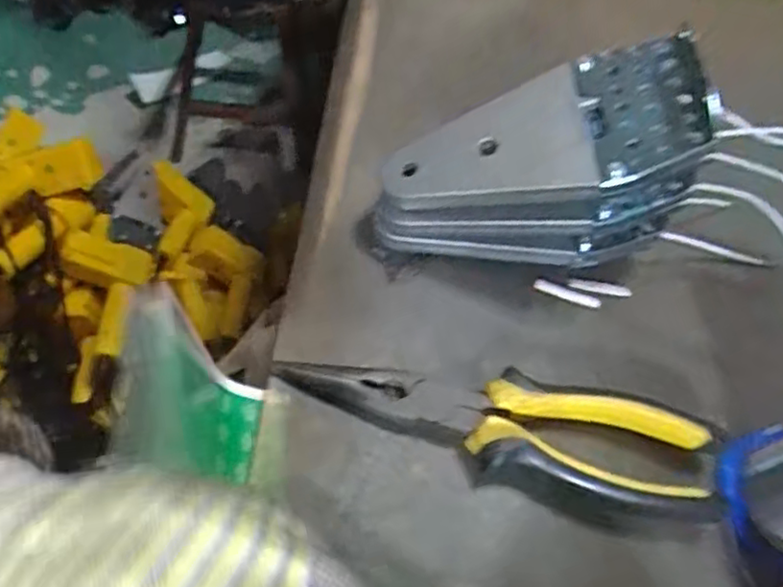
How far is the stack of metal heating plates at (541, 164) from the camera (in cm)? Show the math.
Edges: (382, 247), (709, 84)
True size parallel to the image plane ≈ 16.4 cm
Size in pixels = √((709 - 382)² + (247 - 84)²) = 365 px
Focal length ≈ 660 px
Distance = focal length × true size / size in pixels = 660 × 16.4 / 365 = 29.7 cm
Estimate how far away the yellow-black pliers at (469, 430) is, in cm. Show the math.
Edges: (286, 363), (698, 453)
True size parallel to the image plane ≈ 17.6 cm
Size in pixels = √((698 - 286)² + (453 - 363)²) = 422 px
Distance = focal length × true size / size in pixels = 660 × 17.6 / 422 = 27.5 cm
